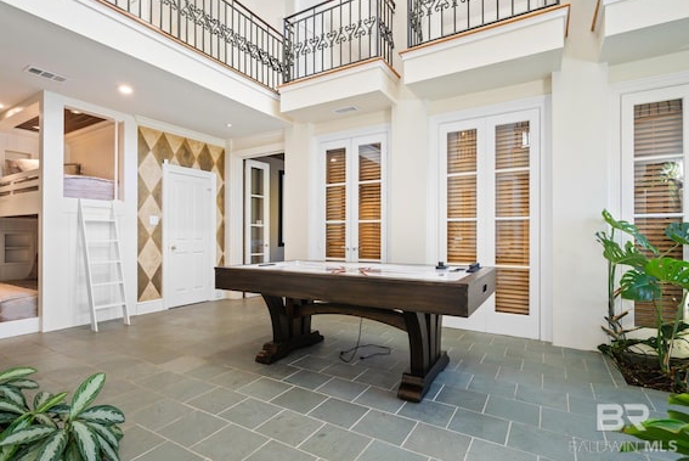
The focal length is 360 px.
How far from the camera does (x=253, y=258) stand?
6.61 m

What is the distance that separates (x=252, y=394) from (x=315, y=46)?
4.51 metres

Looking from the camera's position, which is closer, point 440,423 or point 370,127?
point 440,423

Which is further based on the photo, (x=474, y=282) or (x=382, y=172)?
(x=382, y=172)

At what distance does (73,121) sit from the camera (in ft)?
17.3

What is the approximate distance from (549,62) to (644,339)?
271 cm

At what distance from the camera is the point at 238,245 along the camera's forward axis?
631 cm

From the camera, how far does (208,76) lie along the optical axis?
405cm

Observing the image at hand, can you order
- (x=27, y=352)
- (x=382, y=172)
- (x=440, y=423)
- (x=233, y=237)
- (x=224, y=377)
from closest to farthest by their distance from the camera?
1. (x=440, y=423)
2. (x=224, y=377)
3. (x=27, y=352)
4. (x=382, y=172)
5. (x=233, y=237)

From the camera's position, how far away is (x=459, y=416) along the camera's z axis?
2.33m

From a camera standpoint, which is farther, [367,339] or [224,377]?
[367,339]

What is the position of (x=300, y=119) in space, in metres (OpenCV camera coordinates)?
(-0.66, -1.65, 5.25)

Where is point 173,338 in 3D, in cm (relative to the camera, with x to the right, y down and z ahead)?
(-190, 120, 390)

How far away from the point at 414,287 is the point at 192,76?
11.0ft

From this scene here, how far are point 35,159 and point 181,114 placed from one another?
2.52 metres

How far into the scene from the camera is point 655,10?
2.88 metres

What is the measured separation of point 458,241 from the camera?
4420mm

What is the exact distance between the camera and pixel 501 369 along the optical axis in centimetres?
314

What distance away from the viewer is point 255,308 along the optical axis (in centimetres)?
551

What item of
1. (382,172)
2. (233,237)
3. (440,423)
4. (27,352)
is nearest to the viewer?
(440,423)

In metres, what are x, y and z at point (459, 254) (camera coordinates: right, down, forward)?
(1.40, 0.29, 4.41)

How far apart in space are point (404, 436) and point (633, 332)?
281 centimetres

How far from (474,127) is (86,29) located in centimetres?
401
